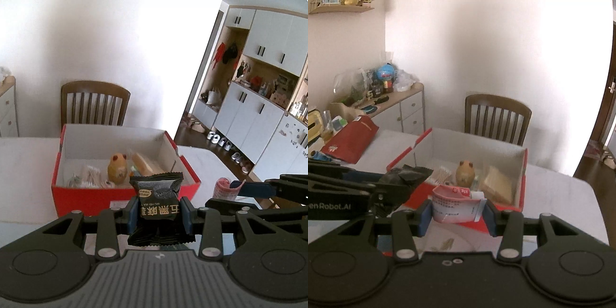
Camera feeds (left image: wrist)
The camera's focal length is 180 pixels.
> camera to the spot at pixel (x=144, y=192) distance pls
Use a full sentence.
The spot at pixel (x=144, y=192) lies at roughly 14.7 cm from the camera.
> Camera distance of the red box @ (x=123, y=189)? Use a full sentence.
The camera is separated from the red box @ (x=123, y=189) by 27.9 cm.
> Straight-line distance, the wooden chair @ (x=95, y=104) to the spot at pixel (x=47, y=235)? Use a full sentence.
The segment joining the wooden chair @ (x=95, y=104) and the spot at pixel (x=47, y=235) has a length of 115.8 cm.
> Please determine how far apart the table @ (x=19, y=165) and the red box @ (x=123, y=189) are. Use a full sentence.
A straight line from the table @ (x=19, y=165) to the red box @ (x=123, y=189) would be 32.2 cm long.
> is the wooden chair @ (x=95, y=104) behind the spot at pixel (x=68, y=23) depth-wise
yes
> Can you tell if the spot at pixel (x=282, y=166) is more than 300 cm away from the camera?
no
